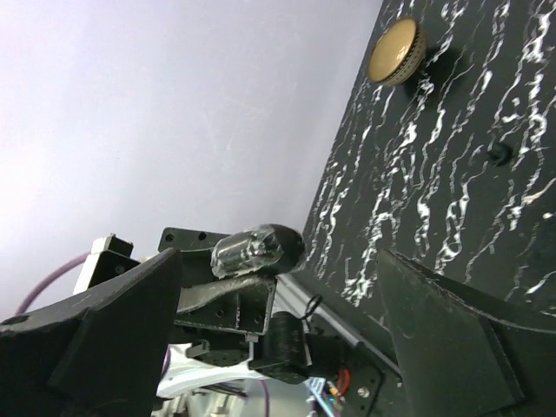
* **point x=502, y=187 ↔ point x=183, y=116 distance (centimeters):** 56
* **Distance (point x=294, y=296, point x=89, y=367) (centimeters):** 66
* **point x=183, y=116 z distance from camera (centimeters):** 68
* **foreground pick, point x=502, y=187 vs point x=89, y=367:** point x=89, y=367
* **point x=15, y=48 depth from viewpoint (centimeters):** 56
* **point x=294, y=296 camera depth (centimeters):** 72
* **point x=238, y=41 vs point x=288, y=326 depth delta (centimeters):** 22
